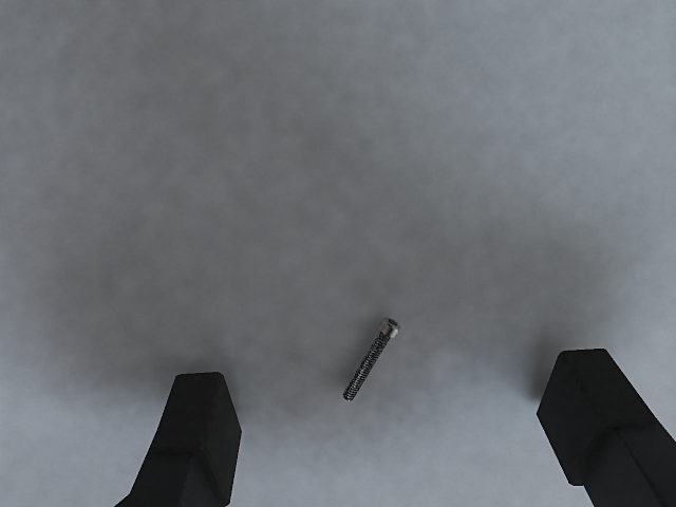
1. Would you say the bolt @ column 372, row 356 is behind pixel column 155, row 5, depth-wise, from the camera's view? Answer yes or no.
Yes.
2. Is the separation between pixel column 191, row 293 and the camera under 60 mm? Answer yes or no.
No.
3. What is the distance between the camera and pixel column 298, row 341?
100 mm.
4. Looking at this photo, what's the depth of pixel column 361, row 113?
82 mm.
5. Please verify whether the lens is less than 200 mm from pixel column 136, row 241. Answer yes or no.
Yes.
